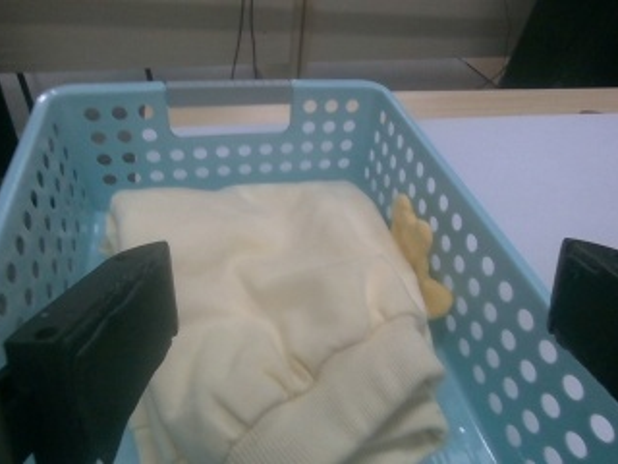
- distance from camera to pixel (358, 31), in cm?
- 146.4 cm
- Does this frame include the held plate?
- no
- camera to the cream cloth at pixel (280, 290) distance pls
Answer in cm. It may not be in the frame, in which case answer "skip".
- 20.6 cm
